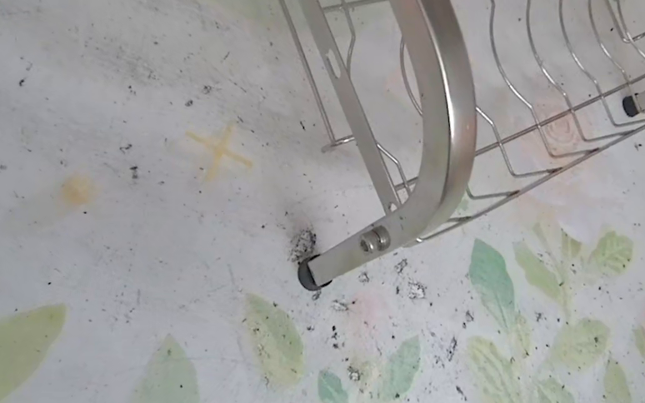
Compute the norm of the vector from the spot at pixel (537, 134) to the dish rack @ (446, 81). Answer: The distance is about 24.9 cm.
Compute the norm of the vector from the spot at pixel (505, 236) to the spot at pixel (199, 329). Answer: The distance is about 18.9 cm.
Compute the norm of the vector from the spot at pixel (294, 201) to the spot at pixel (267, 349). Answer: The distance is about 6.8 cm.
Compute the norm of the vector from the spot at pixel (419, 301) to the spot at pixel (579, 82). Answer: The distance is about 22.0 cm.
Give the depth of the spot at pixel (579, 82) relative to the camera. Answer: It's about 40.2 cm away.
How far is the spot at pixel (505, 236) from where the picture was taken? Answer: The depth is 33.8 cm.
